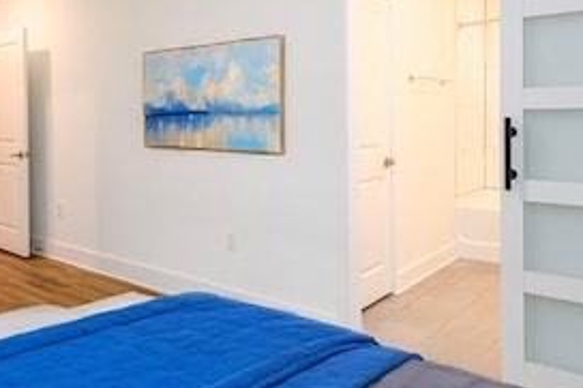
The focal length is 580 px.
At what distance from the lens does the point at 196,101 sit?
13.2ft

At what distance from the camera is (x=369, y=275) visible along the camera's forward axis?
415 centimetres

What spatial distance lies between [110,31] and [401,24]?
2.31 m

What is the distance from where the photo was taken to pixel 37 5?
198 inches

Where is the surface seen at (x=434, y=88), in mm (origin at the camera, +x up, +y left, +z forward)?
(922, -1174, 5092)

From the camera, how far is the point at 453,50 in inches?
214

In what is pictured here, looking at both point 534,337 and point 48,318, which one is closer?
point 48,318

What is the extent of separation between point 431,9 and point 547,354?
3029mm

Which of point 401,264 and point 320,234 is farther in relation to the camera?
point 401,264

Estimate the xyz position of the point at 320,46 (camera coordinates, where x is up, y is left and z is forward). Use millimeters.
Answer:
(890, -153, 3428)

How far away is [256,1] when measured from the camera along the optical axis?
3644mm

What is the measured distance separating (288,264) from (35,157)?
10.0ft

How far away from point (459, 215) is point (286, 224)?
7.85 ft

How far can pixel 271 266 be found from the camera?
380 cm

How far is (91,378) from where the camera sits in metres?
1.52

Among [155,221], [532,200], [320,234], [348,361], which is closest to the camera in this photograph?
[348,361]

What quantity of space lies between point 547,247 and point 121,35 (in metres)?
3.32

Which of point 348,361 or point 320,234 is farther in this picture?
point 320,234

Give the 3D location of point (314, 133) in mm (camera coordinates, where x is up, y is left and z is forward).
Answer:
(377, -112, 3525)

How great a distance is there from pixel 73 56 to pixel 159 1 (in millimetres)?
1162

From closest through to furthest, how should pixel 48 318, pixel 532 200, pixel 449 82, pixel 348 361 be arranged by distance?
pixel 348 361 < pixel 48 318 < pixel 532 200 < pixel 449 82

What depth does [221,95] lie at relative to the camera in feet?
12.7

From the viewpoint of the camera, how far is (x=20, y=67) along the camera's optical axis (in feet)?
16.0
